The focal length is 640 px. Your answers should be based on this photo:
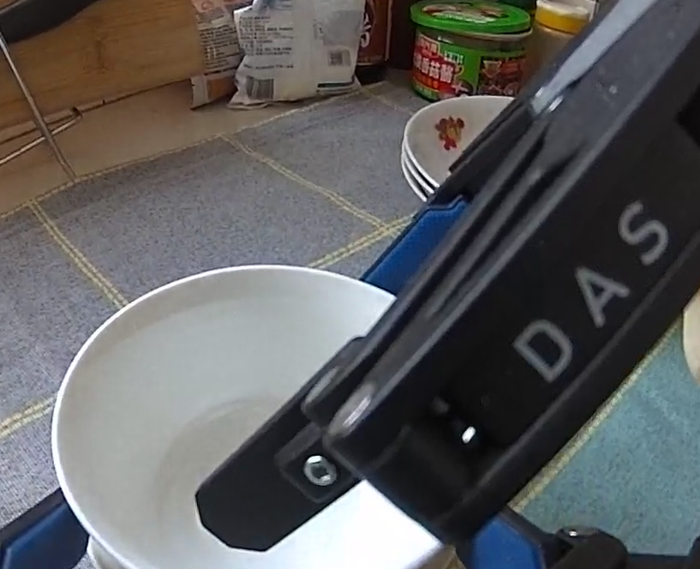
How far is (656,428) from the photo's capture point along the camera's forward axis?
0.254 meters

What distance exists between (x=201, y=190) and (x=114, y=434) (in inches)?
9.81

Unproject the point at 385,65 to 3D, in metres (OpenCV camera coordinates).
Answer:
(0.035, -0.195, 0.544)

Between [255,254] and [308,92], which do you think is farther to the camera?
[308,92]

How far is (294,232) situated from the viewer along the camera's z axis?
349mm

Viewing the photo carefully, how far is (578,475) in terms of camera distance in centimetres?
23.3

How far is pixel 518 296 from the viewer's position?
2.33 inches

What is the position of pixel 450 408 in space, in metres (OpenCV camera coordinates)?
(0.010, 0.012, 0.061)

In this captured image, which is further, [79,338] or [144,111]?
[144,111]

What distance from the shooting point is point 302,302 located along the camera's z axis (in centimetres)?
18.9

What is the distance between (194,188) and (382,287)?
227 millimetres

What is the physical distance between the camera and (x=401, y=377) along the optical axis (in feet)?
0.198

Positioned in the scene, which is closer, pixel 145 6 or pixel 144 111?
pixel 145 6

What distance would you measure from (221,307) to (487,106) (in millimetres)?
289

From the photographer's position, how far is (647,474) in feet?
0.766

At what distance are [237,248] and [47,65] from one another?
0.561 ft

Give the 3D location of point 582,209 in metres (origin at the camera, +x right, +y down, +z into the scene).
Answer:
(0.022, -0.007, 0.058)

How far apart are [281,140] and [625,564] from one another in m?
0.390

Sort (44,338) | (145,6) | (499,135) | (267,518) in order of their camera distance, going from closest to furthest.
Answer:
(267,518) < (499,135) < (44,338) < (145,6)

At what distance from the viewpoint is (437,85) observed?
50.5 centimetres

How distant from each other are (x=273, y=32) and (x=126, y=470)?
1.291 ft

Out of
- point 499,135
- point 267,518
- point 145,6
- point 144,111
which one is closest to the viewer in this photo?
point 267,518

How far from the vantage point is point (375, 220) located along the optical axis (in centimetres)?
36.4
